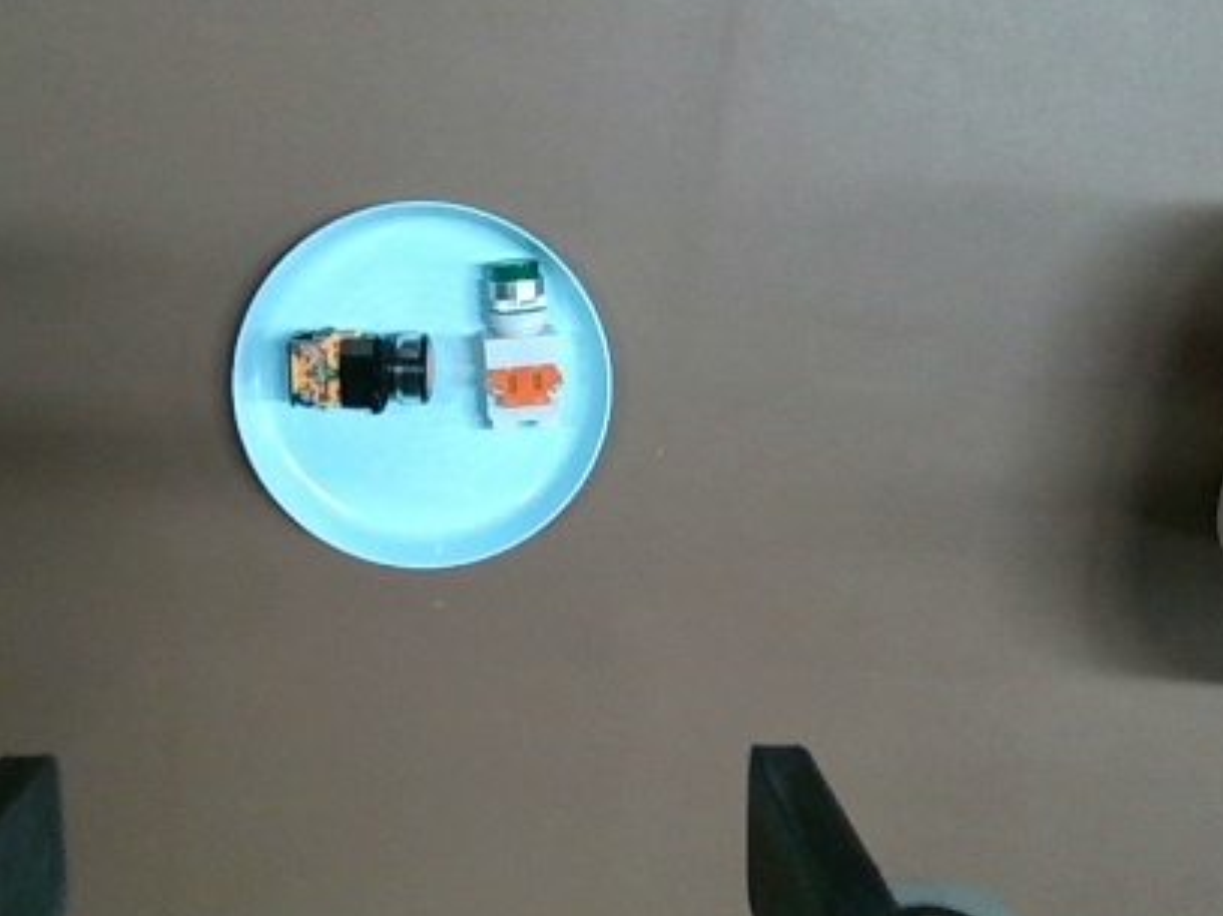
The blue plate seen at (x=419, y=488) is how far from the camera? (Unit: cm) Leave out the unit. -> 59.1
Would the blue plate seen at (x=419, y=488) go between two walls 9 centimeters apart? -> nope
